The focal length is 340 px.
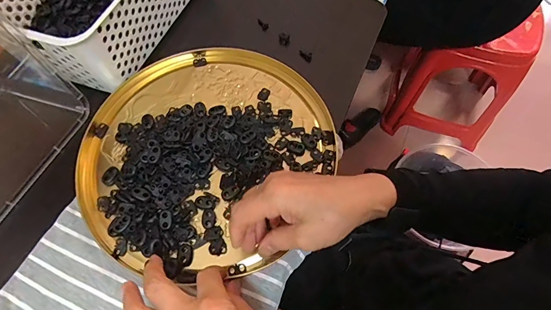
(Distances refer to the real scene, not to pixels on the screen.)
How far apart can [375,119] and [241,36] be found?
0.81 meters

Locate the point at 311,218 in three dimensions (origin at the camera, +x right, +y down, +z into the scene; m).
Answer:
(0.029, 0.052, 0.281)

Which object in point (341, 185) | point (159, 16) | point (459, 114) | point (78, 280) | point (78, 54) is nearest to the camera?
point (341, 185)

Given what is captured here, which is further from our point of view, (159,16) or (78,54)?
(159,16)

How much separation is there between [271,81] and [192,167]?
0.516 feet

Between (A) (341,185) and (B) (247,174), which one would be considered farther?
(B) (247,174)

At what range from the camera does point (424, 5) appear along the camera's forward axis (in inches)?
33.95

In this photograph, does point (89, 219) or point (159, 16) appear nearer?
point (89, 219)

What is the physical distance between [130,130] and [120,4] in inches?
5.71

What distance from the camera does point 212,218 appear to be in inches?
14.71

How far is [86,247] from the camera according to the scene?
36.8 cm

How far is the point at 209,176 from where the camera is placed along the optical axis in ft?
1.31

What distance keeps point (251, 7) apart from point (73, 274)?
47.5 cm

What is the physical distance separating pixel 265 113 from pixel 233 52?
0.11 meters

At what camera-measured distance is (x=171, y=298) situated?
10.98 inches

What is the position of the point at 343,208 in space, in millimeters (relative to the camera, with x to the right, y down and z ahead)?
(56, 44, 282)

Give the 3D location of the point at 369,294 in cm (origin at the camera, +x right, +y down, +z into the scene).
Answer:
(13.1, 19.4, 47.8)

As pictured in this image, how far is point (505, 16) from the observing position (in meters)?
0.80

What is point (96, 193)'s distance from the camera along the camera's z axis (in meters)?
0.39

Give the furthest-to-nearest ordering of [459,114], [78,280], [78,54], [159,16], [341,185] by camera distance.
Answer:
1. [459,114]
2. [159,16]
3. [78,54]
4. [78,280]
5. [341,185]

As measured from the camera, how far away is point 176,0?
0.50m

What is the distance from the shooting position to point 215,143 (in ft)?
1.31

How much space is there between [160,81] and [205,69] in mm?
61
